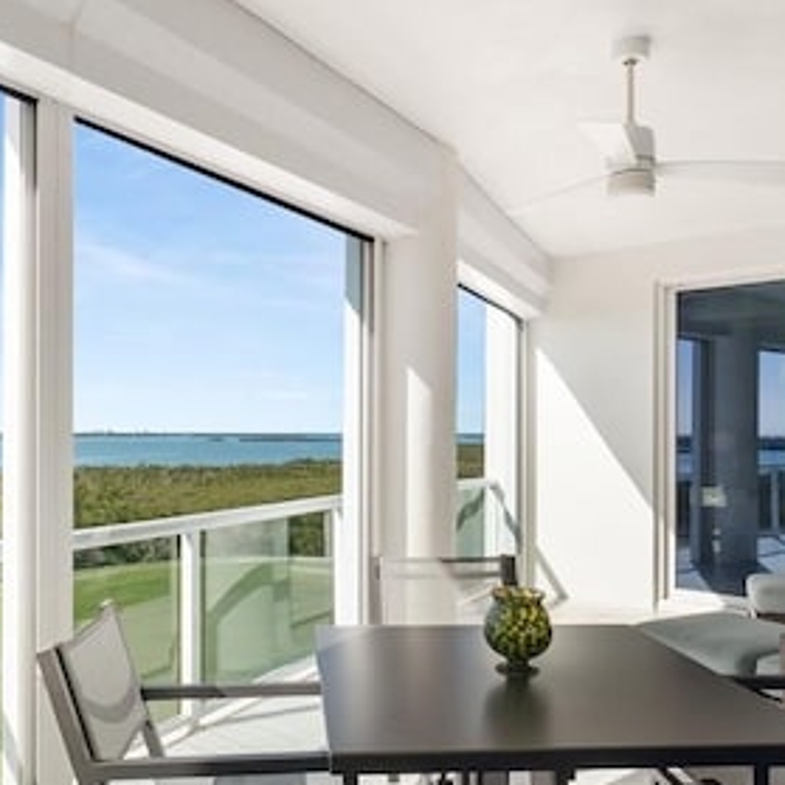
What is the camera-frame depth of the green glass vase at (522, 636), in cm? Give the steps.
Opposite edges: (517, 585), (517, 675)
True size parallel to the image plane ≈ 20.8 cm
Size in the image = 675 - 585 = 90 px
Focal length ≈ 810 px
Distance = focal length × true size / size in the image = 810 × 20.8 / 90 = 187.2 cm
